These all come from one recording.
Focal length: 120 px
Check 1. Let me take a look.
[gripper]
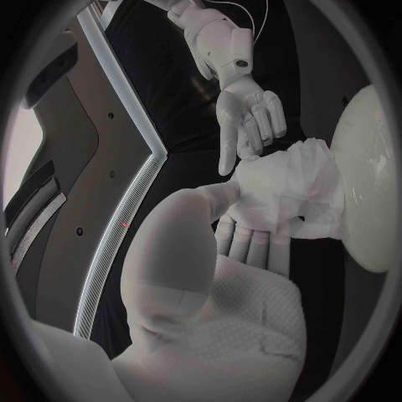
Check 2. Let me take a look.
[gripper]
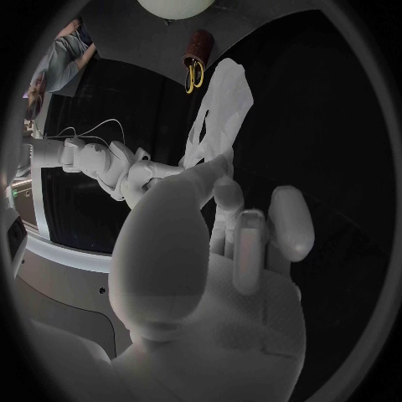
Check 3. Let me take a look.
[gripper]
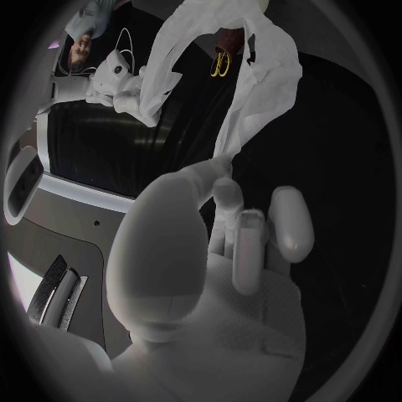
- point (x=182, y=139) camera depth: 1.23 m
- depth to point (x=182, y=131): 1.21 m
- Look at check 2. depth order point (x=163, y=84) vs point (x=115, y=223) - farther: Point (x=115, y=223)
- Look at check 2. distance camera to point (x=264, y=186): 0.41 m
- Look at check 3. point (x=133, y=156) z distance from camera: 1.11 m
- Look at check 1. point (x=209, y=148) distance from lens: 1.14 m
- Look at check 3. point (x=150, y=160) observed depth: 1.22 m
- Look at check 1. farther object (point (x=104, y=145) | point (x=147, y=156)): Point (x=147, y=156)
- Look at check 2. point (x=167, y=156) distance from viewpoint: 1.18 m
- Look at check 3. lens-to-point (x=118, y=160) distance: 1.07 m
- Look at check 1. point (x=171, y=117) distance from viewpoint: 1.14 m
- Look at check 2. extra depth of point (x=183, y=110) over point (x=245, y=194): 0.56 m
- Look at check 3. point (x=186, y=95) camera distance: 1.00 m
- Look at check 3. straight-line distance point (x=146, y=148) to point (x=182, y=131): 0.44 m
